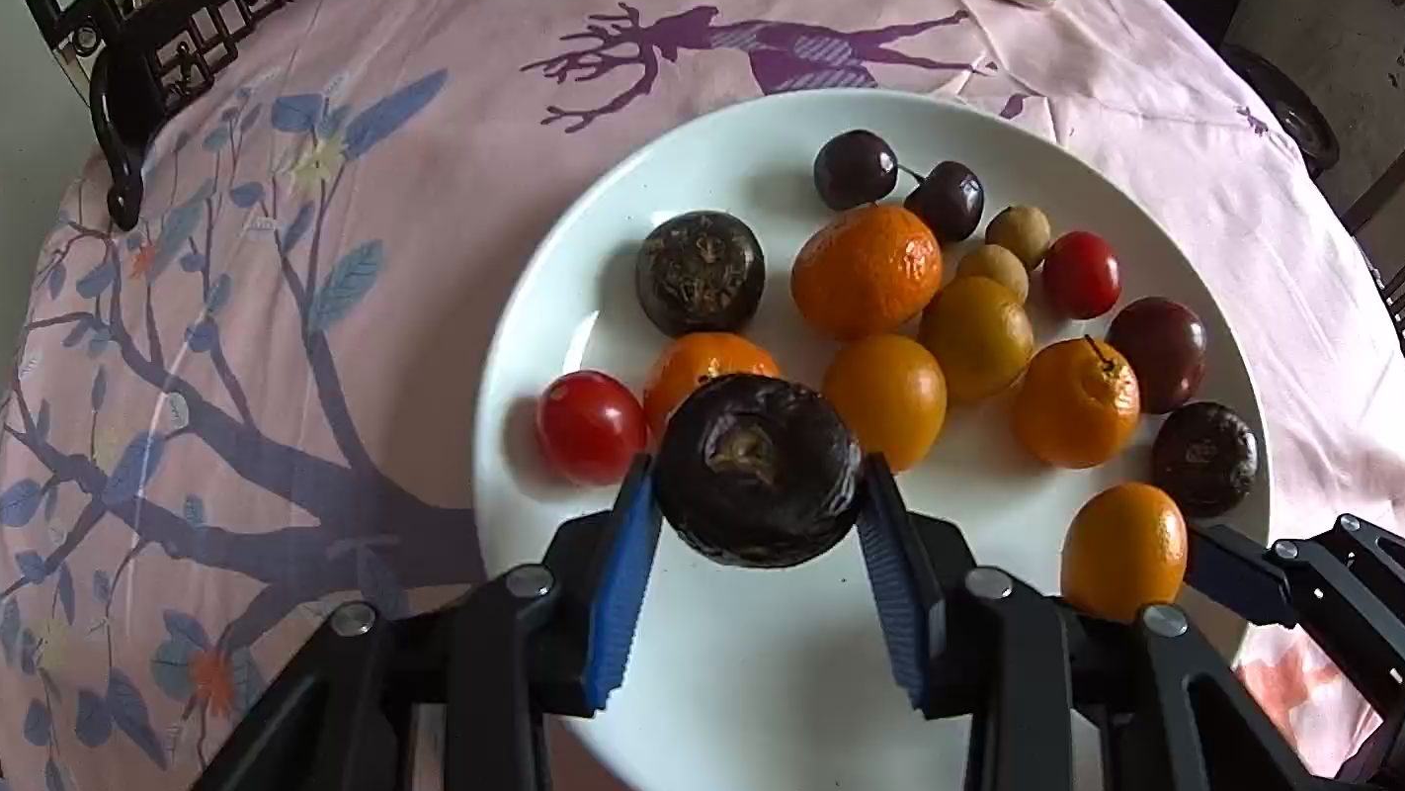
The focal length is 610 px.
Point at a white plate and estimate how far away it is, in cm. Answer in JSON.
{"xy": [758, 714], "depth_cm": 13.5}
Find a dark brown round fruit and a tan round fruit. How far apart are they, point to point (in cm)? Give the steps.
Dark brown round fruit: at (698, 268), depth: about 17.6 cm
Tan round fruit: at (978, 334), depth: about 16.6 cm
Offset across the image: about 8.3 cm
Depth offset = 17.6 - 16.6 = 1.0 cm
Total distance = sqrt(offset across the image^2 + depth offset^2) = sqrt(8.3^2 + 1.0^2) = 8.4 cm
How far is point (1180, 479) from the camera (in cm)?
15.9
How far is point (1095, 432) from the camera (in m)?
0.15
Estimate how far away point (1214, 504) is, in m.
0.15
